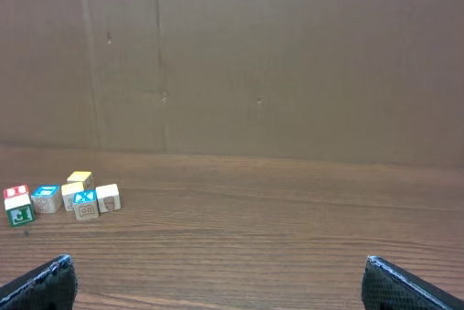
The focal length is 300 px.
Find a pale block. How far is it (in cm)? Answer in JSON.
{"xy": [70, 188], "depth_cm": 44.4}
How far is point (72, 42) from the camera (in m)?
0.58
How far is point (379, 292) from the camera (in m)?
0.09
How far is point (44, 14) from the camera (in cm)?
56.0
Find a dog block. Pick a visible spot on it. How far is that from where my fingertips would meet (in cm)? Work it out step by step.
Where the fingertips would meet: at (216, 272), depth ≈ 9.5 cm
Dog block: at (107, 191), depth ≈ 44.1 cm
Ahead = object depth − fingertip depth = 44.1 − 9.5 = 34.6 cm
Right of the fingertips ≈ -16.4 cm
Down from the fingertips ≈ 0.7 cm
Distance = √(ahead² + right² + down²) = √(34.6² + (-16.4)² + 0.7²) = 38.3 cm
